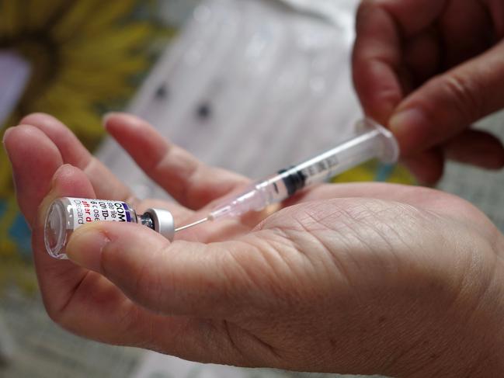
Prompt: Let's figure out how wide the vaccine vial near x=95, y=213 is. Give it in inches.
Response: ~0.7 in.

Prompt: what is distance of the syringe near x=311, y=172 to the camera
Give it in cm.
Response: ~28.7 cm.

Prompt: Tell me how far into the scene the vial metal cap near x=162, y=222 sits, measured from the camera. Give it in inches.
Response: ~9.0 in.

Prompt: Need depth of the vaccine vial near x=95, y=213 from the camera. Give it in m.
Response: ~0.214 m.

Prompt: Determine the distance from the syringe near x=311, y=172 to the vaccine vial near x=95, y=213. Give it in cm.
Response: ~9.6 cm.

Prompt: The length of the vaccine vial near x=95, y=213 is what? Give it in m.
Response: ~0.033 m.

